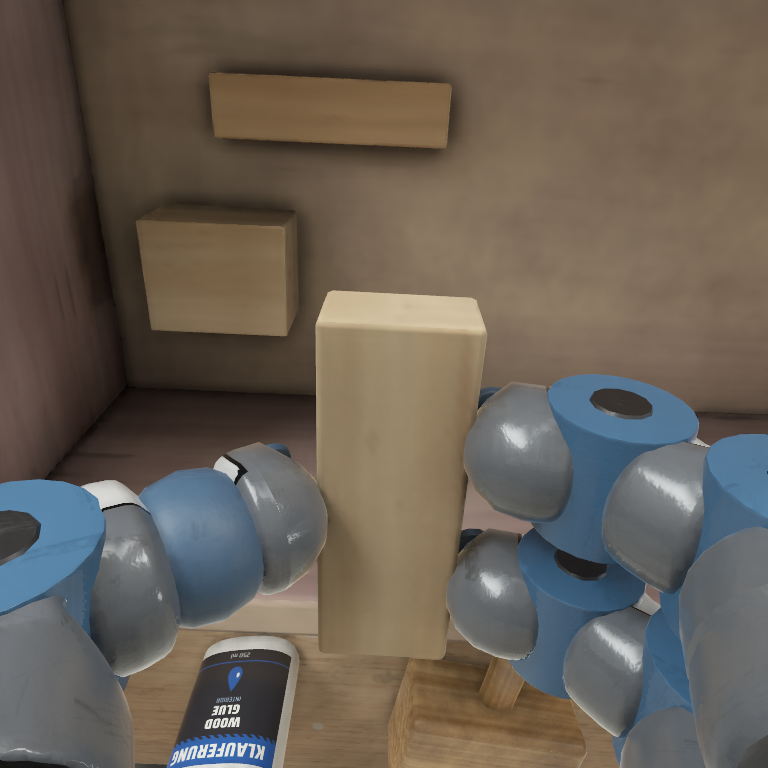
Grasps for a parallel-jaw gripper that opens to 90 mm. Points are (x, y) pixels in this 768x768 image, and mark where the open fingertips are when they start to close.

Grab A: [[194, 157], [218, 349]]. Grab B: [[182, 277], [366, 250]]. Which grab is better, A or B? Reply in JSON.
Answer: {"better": "A", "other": "finger_hits_object"}

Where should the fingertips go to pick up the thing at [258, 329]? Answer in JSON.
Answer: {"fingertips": [[221, 169], [261, 346]]}

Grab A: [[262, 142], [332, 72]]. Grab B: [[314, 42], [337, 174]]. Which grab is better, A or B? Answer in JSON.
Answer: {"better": "B", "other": "too_narrow"}

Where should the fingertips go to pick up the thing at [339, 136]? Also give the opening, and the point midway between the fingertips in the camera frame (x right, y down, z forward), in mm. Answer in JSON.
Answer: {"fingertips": [[332, 175], [333, 40]], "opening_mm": 43, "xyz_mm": [-18, -95, 206]}

